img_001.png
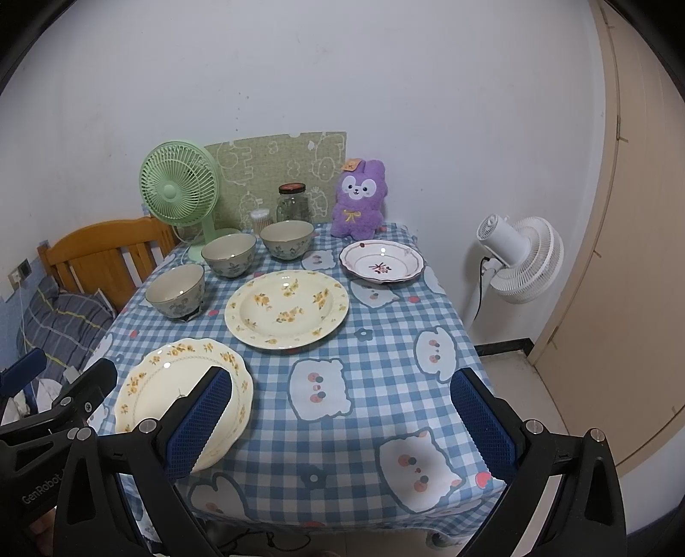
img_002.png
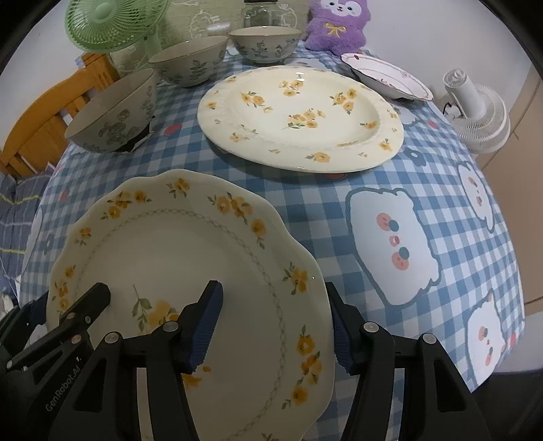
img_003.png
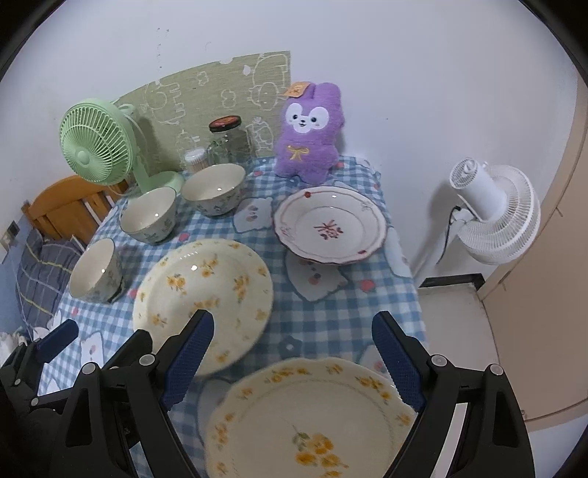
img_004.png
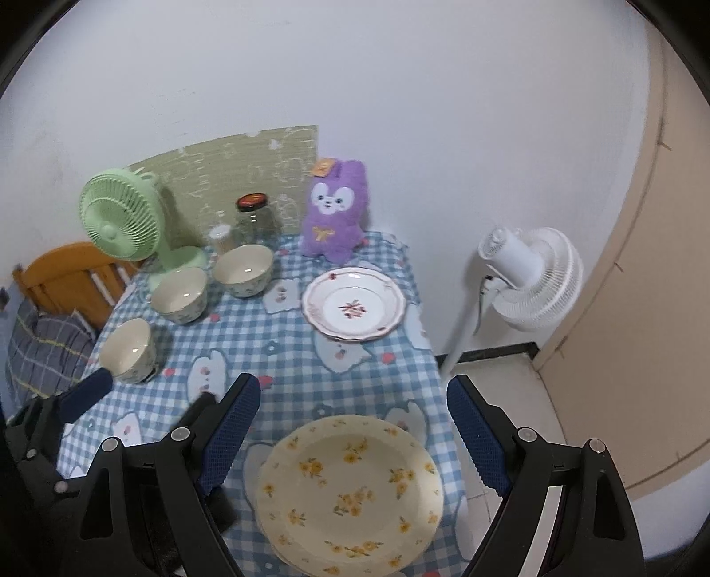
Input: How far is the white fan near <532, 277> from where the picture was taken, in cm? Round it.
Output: 57 centimetres
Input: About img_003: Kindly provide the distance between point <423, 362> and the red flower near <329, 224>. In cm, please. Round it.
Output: 32 centimetres
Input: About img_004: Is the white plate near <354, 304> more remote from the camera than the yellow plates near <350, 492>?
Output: yep
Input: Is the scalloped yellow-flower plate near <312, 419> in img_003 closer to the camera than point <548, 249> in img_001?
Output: yep
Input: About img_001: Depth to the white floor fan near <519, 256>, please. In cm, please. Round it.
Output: 64 centimetres
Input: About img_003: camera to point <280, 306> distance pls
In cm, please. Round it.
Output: 29 centimetres
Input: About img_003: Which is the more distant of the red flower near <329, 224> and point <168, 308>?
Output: the red flower near <329, 224>
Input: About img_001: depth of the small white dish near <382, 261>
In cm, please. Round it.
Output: 59 centimetres
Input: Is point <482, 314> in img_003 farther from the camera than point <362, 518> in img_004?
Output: yep
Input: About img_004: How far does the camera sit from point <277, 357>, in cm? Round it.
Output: 43 centimetres
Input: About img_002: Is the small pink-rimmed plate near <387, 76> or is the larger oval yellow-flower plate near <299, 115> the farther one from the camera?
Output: the small pink-rimmed plate
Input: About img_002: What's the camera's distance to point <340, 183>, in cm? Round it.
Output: 17 centimetres
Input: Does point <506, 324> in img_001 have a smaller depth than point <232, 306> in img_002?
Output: nope
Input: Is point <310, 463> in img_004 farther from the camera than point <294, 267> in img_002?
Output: yep
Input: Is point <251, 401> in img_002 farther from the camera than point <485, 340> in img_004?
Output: nope
